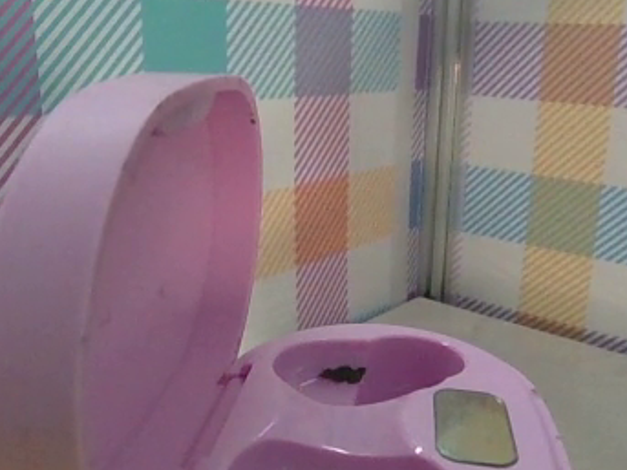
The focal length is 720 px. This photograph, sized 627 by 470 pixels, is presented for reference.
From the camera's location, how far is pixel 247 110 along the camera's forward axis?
0.091 m

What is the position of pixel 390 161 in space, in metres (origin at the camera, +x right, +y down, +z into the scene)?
(0.094, -0.088, 0.865)

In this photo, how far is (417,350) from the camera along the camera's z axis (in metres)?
0.098

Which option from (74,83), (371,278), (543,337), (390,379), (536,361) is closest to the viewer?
(390,379)

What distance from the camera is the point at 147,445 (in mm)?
78

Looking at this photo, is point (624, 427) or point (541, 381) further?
point (541, 381)

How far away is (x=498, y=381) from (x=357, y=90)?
728 mm

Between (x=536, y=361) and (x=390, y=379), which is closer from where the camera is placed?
(x=390, y=379)

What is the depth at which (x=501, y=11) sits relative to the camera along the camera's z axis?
84.5cm

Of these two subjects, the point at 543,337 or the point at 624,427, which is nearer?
the point at 624,427

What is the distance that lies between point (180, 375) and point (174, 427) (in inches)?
0.42

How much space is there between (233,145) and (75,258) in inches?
1.69

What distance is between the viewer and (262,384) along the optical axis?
84mm

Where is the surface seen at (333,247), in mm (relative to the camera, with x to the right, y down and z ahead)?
(24, 15, 809)

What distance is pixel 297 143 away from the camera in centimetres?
73.4

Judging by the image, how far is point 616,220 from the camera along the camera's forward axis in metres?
0.798

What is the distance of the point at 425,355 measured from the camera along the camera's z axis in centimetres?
9.8

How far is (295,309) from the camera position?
0.773m

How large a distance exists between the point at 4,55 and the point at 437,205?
567mm

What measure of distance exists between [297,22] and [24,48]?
0.910 ft

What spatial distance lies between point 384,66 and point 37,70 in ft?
1.366

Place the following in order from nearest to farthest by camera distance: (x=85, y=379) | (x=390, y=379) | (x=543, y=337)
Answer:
(x=85, y=379) → (x=390, y=379) → (x=543, y=337)

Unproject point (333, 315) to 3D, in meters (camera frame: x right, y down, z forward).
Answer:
(0.024, 0.093, 0.828)
